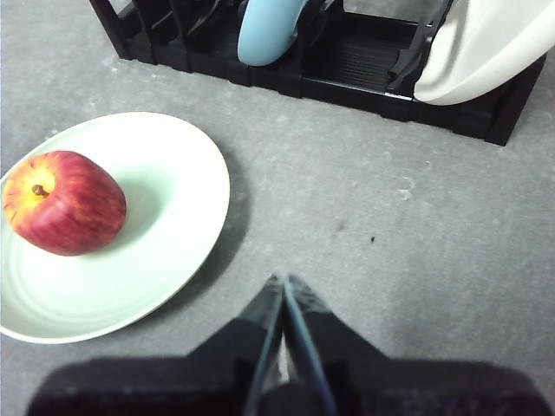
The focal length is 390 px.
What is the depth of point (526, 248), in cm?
26.2
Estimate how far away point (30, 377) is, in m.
0.26
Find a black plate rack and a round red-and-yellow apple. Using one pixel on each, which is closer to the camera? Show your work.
Black plate rack: pixel (349, 60), depth ≈ 38.0 cm
Round red-and-yellow apple: pixel (64, 204), depth ≈ 24.2 cm
Depths: 24.2 < 38.0
Closer to the camera: round red-and-yellow apple
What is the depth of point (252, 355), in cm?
7.9
